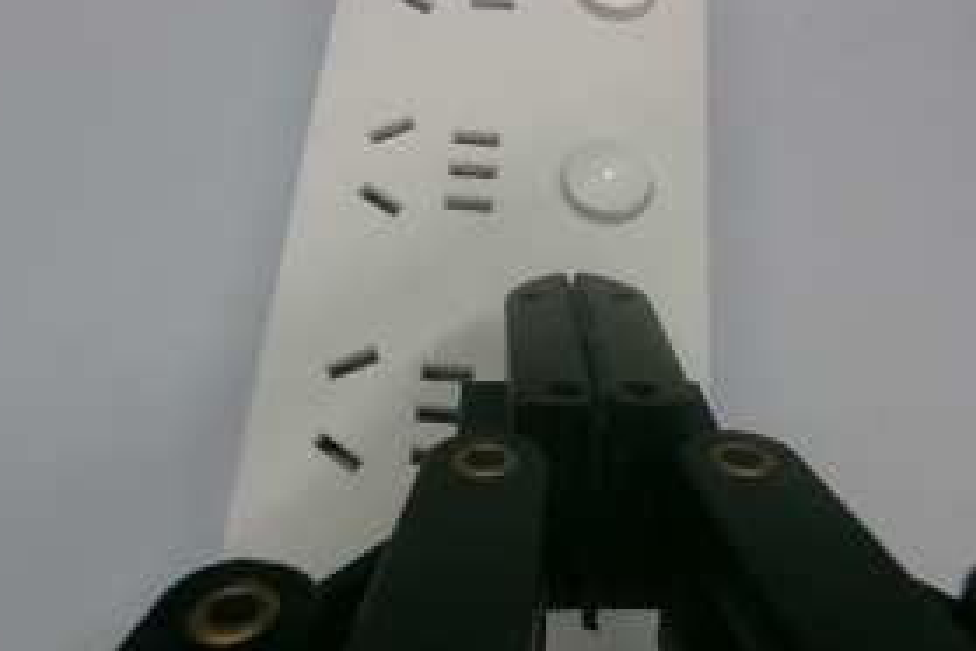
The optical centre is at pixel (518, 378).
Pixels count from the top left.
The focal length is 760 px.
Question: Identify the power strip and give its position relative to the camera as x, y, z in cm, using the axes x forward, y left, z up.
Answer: (13.1, 0.2, 3.7)

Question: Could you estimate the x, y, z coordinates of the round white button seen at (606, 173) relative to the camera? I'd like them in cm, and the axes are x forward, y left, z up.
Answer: (12.9, -1.5, 3.5)

